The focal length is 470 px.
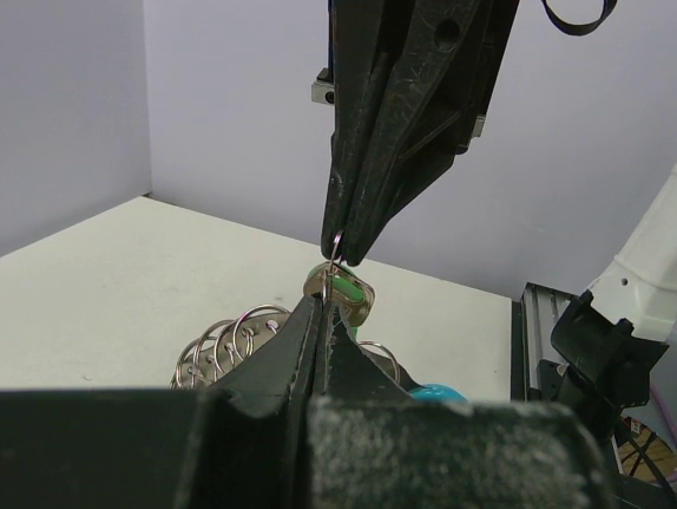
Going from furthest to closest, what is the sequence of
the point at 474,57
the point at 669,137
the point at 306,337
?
the point at 669,137 > the point at 474,57 > the point at 306,337

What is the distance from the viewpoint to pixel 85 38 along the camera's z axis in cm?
70.1

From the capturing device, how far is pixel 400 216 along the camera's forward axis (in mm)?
798

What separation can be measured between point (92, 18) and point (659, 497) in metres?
0.940

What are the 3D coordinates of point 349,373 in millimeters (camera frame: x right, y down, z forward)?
(2, 22, 86)

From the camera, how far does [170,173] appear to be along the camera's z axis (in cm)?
91.4

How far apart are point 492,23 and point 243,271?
0.578 metres

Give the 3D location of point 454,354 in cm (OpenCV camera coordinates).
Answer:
(14.7, 12.7, 58.8)

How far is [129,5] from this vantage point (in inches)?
29.88

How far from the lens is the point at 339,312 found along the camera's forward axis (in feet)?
0.422

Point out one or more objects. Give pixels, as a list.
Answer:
- green key (347,288)

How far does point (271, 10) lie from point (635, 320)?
0.658 meters

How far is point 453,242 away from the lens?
786mm

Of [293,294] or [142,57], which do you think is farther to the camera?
[142,57]

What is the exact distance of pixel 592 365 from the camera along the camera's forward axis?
0.426m

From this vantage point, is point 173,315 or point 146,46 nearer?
point 173,315

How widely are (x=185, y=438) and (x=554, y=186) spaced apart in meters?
0.755

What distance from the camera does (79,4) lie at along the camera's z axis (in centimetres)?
67.4
